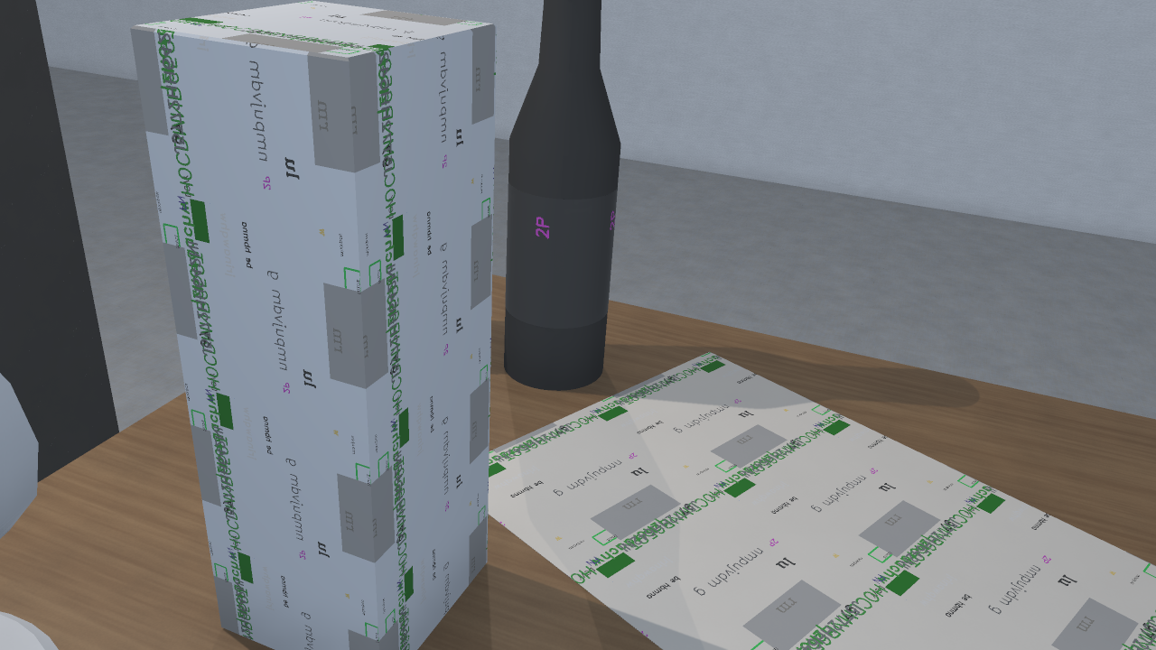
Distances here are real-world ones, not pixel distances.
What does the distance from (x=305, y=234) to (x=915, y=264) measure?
2.382 metres

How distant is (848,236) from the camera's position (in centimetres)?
260.0

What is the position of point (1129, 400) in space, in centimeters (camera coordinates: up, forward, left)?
(-15.0, 182.4, -110.0)

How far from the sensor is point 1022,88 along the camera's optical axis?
2659mm

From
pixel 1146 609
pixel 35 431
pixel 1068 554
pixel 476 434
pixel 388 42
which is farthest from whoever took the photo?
pixel 35 431

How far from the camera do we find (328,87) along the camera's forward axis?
23.3cm

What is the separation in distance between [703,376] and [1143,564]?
0.786ft

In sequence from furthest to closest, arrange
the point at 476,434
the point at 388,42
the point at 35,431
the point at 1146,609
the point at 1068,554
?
the point at 35,431 > the point at 1068,554 > the point at 1146,609 > the point at 476,434 > the point at 388,42

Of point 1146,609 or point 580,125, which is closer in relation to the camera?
point 1146,609

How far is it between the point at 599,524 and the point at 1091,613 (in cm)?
21.1

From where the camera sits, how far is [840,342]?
1.982 m

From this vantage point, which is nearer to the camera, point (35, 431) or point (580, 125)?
point (580, 125)

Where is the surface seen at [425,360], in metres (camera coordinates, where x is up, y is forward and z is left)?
(-0.012, 0.300, 0.050)

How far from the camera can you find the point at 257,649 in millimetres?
341

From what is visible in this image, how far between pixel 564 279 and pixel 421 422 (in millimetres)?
201

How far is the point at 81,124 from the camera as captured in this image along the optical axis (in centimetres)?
317.9

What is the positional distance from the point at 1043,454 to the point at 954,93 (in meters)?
2.516

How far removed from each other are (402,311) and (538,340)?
23.6 centimetres

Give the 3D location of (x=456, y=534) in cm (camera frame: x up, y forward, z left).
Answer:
(-8.1, 35.4, 4.7)

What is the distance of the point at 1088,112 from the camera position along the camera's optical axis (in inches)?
103.25

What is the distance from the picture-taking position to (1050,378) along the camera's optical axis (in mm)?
1888

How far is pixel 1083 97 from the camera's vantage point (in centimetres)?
261.3
